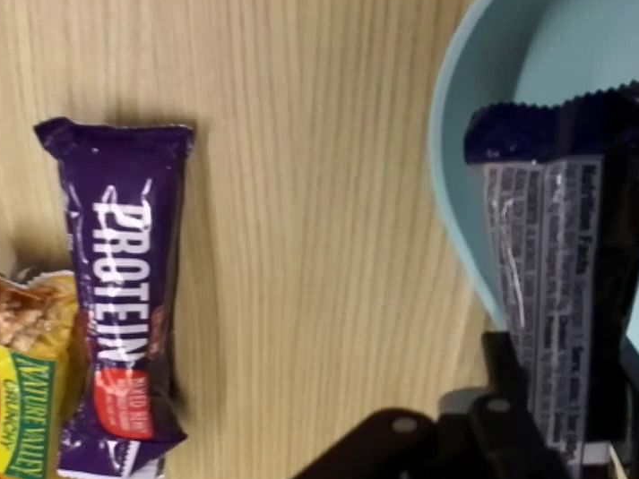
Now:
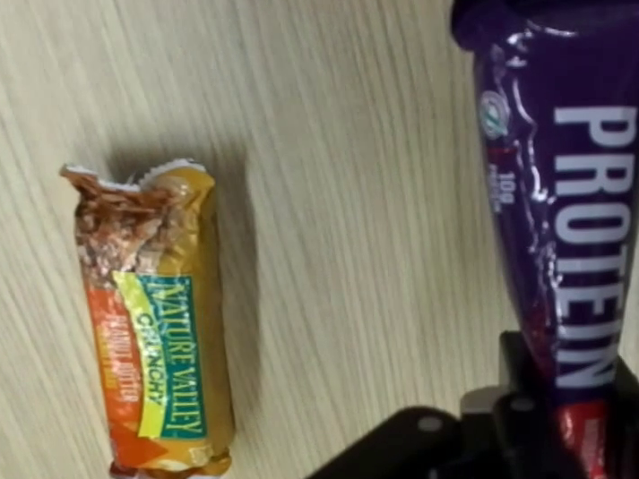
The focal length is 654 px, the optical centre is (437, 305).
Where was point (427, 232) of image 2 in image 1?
[267, 363]
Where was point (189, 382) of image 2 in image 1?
[38, 438]
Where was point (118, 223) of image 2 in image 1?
[5, 304]
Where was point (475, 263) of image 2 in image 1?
[301, 395]
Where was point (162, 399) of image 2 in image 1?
[11, 446]
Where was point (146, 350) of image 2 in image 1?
[5, 406]
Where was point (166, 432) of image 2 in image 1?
[9, 471]
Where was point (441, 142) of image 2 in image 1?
[288, 302]
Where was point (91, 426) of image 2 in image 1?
out of view
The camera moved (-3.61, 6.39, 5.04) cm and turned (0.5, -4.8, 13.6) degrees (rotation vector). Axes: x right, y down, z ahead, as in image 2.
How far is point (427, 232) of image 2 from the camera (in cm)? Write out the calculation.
In image 1: (267, 363)
Lens distortion: small
Without the rotation = (267, 363) rotated by (-0.5, 4.8, -13.6) degrees = (342, 399)
Parallax in y = 399 - 232 = 167 px
Pixels from centre = 399 - 305 = 94 px
Depth = (focal length × move down - pixels from centre × move ahead) / parallax = (654 × 6.39 - 94 × 5.04) / 167 = (4179.06 - 473.76) / 167 = 3705.3 / 167 = 22.2 cm
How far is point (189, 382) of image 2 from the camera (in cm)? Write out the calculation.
In image 1: (38, 438)
Lens distortion: small
Without the rotation = (38, 438) rotated by (-0.5, 4.8, -13.6) degrees = (149, 518)
Parallax in y = 518 - 382 = 136 px
Pixels from centre = 518 - 305 = 213 px
Depth = (focal length × move down - pixels from centre × move ahead) / parallax = (654 × 6.39 - 213 × 5.04) / 136 = (4179.06 - 1073.52) / 136 = 3105.54 / 136 = 22.8 cm
